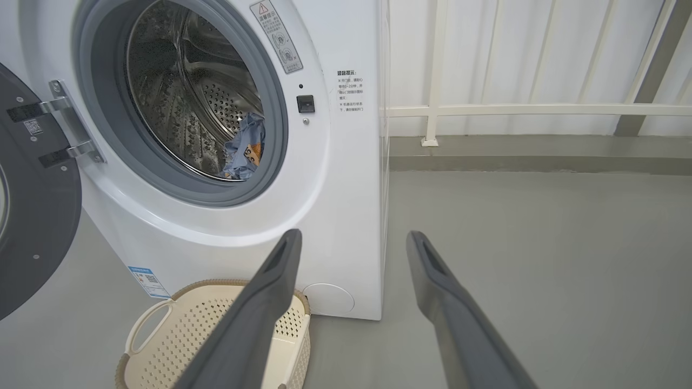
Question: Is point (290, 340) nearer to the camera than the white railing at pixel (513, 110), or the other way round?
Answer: point (290, 340)

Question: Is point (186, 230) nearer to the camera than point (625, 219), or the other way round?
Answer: point (186, 230)

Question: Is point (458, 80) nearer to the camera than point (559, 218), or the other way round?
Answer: point (559, 218)

